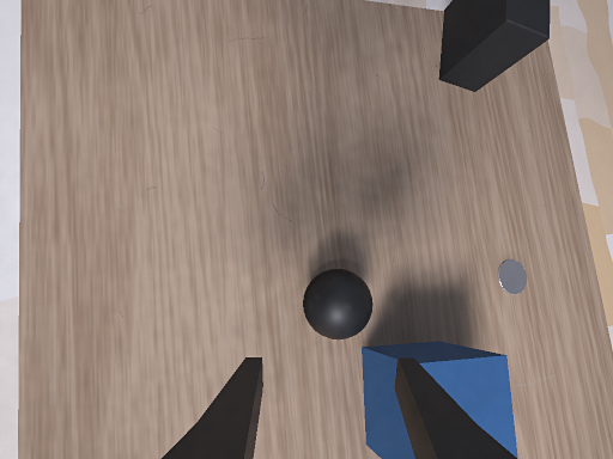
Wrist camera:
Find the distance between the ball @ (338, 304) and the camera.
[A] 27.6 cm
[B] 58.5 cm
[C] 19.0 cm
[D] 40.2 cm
[C]

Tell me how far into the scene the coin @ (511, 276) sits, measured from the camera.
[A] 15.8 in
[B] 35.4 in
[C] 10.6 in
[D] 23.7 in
[C]

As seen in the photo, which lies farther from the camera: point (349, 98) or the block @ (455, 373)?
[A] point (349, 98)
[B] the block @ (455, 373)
[A]

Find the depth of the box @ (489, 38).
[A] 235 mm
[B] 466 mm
[A]

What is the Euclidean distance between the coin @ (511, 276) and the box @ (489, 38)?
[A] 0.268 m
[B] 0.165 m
[B]

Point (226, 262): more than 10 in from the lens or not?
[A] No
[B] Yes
[A]

